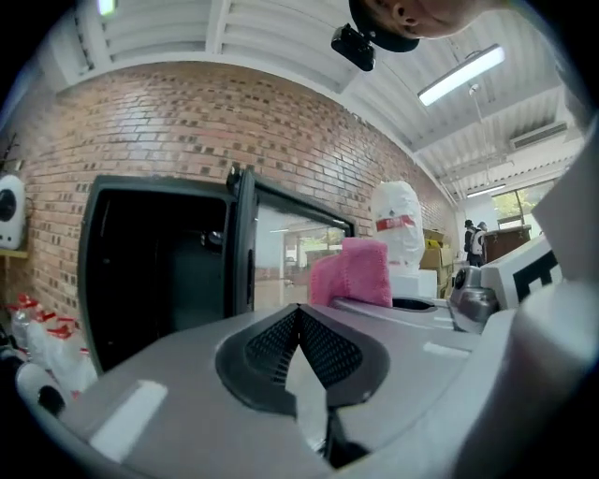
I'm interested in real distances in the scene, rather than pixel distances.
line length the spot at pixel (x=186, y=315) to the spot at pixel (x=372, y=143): 1.923 m
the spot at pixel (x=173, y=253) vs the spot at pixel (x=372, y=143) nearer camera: The spot at pixel (x=173, y=253)
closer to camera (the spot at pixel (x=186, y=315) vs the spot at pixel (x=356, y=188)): The spot at pixel (x=186, y=315)
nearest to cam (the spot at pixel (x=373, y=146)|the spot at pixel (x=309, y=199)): The spot at pixel (x=309, y=199)
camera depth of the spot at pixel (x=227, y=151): 0.610 m
